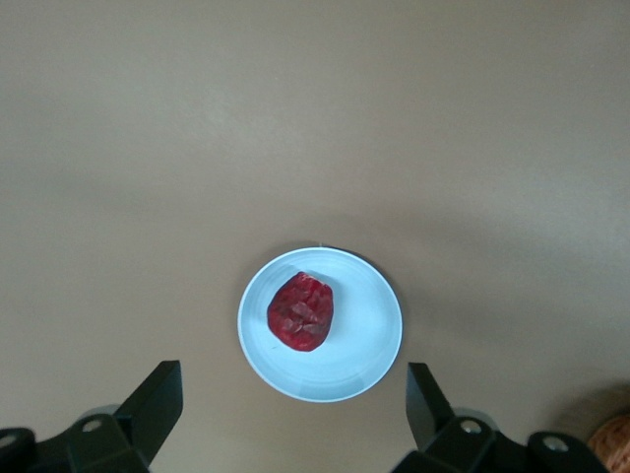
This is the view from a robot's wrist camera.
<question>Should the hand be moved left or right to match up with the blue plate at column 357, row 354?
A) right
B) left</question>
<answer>A</answer>
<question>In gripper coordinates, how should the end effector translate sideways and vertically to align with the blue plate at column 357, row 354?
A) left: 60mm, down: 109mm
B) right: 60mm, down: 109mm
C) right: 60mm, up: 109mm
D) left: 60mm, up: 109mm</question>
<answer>B</answer>
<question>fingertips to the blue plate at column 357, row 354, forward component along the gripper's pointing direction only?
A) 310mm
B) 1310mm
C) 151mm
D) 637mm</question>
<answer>A</answer>
